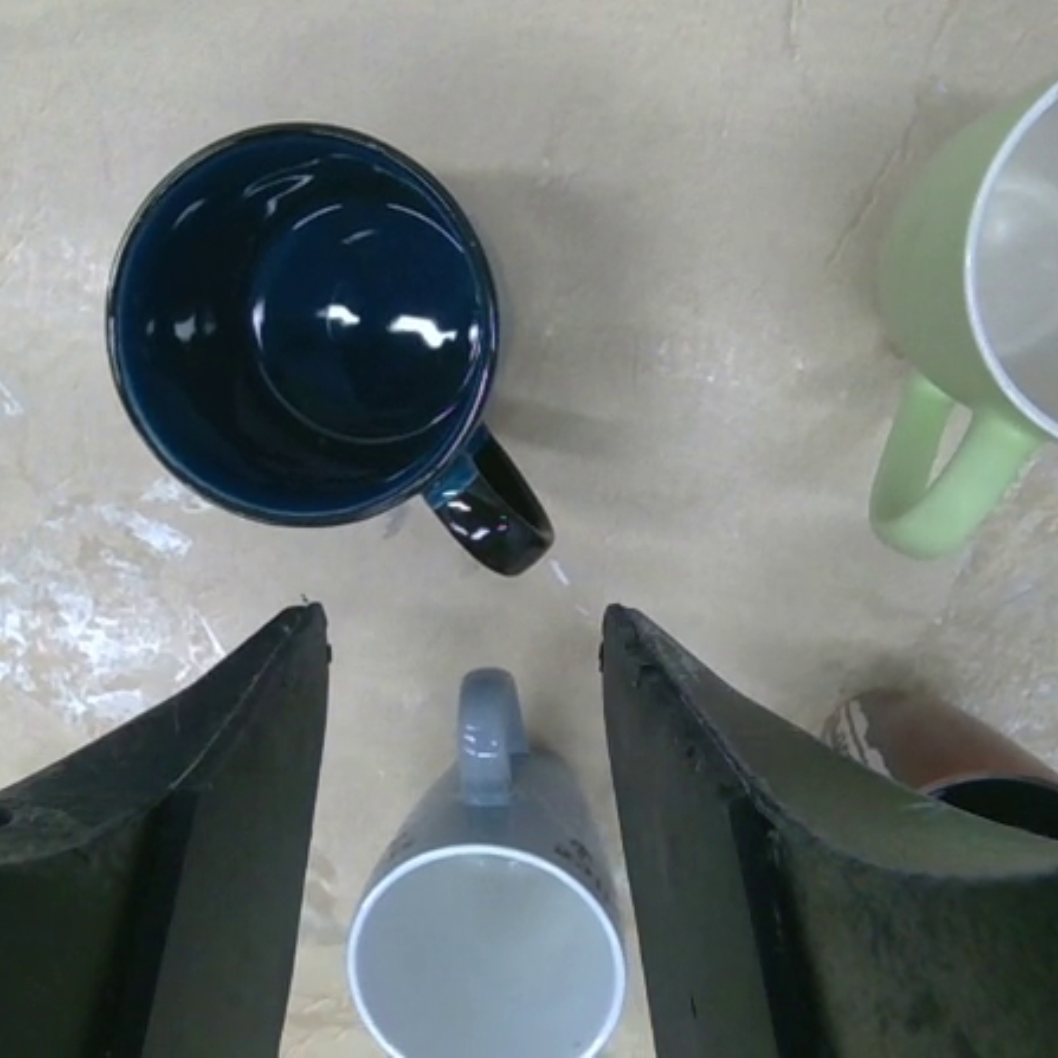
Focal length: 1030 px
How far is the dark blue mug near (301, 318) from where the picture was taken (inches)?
12.2 in

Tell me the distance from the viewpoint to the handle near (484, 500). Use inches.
9.4 in

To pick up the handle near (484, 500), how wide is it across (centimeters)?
3.0 cm

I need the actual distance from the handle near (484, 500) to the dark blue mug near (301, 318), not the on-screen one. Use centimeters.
10.4 cm

